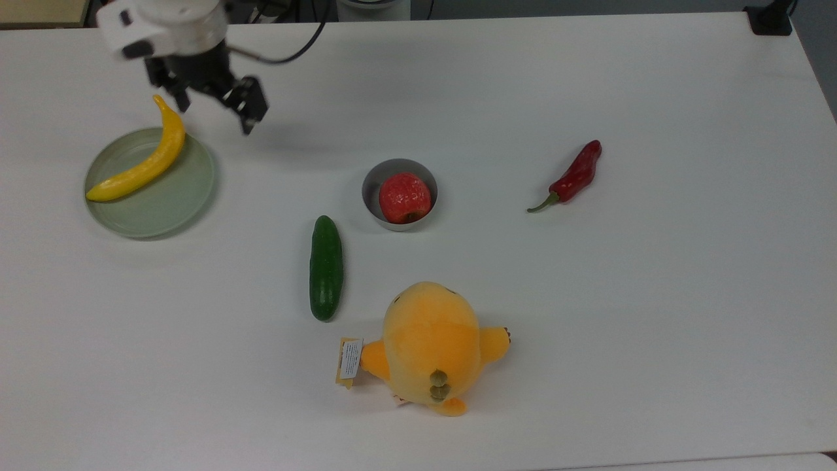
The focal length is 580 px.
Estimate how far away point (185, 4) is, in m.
0.58
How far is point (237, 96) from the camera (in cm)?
74.4
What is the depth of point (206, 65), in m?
0.66
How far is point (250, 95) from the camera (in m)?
0.71
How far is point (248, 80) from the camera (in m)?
0.71
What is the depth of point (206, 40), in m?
0.63
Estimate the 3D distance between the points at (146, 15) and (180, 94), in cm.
18.9
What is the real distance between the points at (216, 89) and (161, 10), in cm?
14.9
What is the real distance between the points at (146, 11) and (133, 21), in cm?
2.4
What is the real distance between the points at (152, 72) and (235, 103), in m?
0.11
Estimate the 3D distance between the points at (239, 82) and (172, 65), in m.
0.08
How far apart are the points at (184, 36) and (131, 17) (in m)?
0.06
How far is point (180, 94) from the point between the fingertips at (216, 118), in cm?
5.4
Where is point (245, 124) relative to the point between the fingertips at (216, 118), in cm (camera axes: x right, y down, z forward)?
4.7, 1.4, -2.5
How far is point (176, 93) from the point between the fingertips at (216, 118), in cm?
6.2
